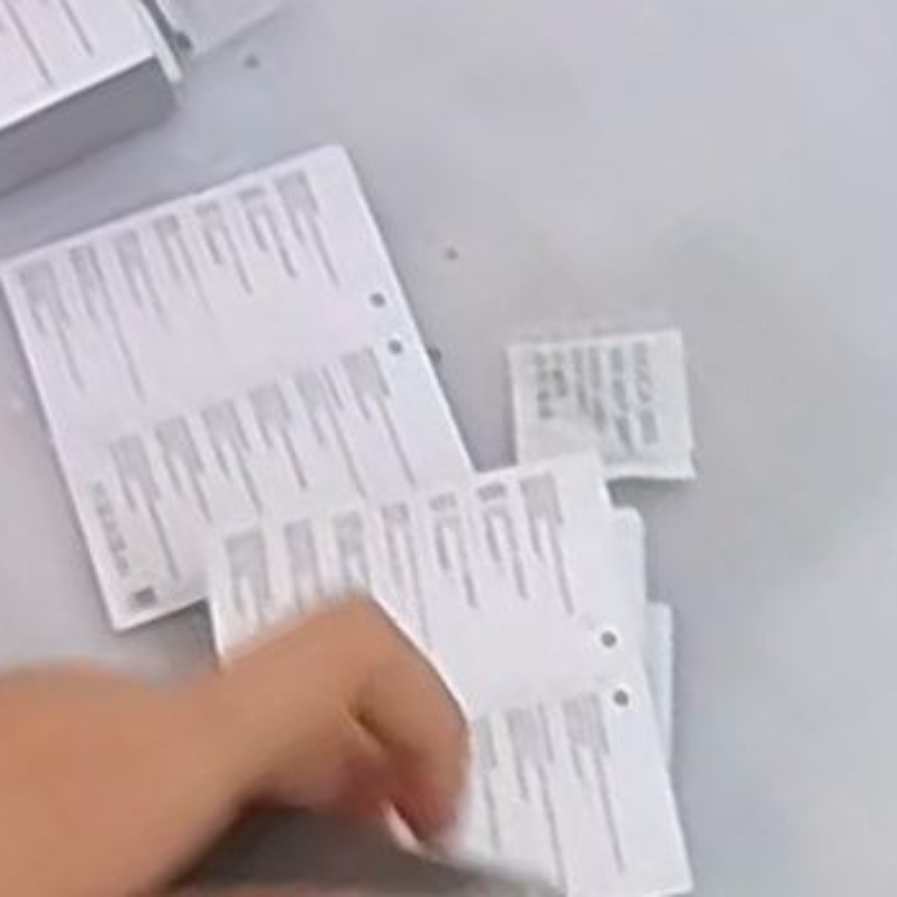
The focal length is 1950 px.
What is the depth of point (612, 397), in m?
0.459
